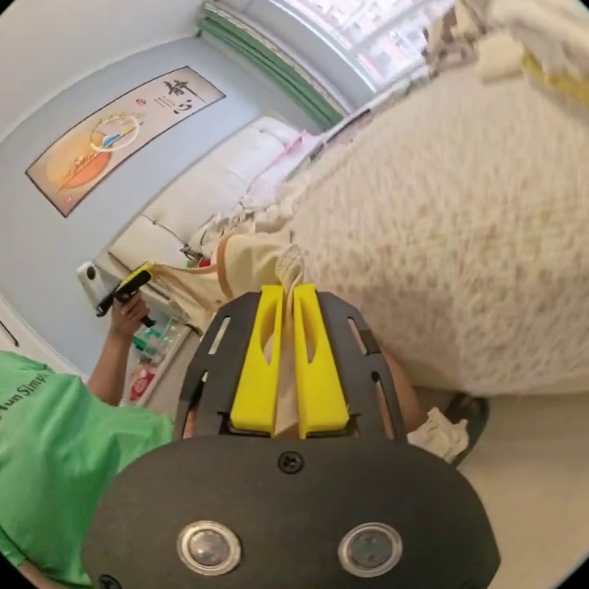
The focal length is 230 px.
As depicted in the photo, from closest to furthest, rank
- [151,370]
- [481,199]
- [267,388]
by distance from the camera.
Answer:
1. [267,388]
2. [481,199]
3. [151,370]

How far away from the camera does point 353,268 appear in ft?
0.998

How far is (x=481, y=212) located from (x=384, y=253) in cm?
12.0

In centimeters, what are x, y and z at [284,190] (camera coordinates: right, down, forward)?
(-3.9, -42.2, 86.1)

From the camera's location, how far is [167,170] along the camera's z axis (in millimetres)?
1516

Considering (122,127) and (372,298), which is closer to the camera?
(372,298)

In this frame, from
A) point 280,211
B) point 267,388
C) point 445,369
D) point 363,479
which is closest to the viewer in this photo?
point 363,479

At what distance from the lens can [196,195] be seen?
147.0cm

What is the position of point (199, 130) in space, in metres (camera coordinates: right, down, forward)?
(-0.878, -1.520, 1.666)

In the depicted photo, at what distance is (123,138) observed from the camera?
4.269 ft

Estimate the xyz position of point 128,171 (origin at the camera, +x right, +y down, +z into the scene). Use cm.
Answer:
(-132.3, -96.6, 134.4)

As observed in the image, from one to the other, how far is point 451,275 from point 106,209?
1981 millimetres

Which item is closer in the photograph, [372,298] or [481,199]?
[481,199]

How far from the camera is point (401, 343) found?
33.2 cm

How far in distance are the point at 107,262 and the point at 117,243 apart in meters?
0.145

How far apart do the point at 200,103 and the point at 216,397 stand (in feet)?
8.816

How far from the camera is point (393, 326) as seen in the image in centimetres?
31.2

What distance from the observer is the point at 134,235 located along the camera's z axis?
1.270 metres

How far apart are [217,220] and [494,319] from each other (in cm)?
104.0

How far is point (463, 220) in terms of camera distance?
0.598 ft

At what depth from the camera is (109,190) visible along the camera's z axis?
1.270 m

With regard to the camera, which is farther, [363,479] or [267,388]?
[267,388]

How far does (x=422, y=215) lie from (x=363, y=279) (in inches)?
4.41
